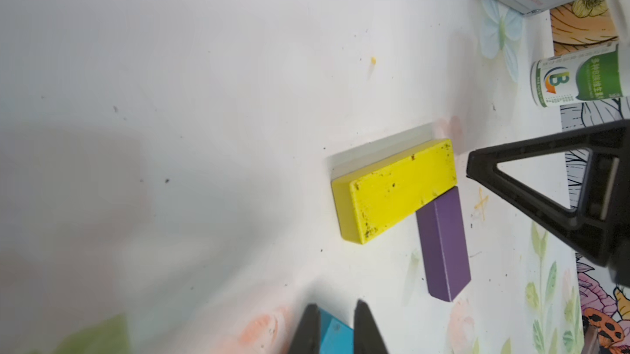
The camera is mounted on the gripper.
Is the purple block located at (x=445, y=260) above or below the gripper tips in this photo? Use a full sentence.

In the photo, the purple block located at (x=445, y=260) is above the gripper tips.

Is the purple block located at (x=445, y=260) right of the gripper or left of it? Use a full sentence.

To center on the purple block located at (x=445, y=260), the arm must translate right.

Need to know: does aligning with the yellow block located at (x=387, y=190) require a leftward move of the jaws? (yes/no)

No

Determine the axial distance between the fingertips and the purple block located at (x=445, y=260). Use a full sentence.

Looking down the gripper's axis, the fingertips are behind the purple block located at (x=445, y=260) by 6.8 cm.

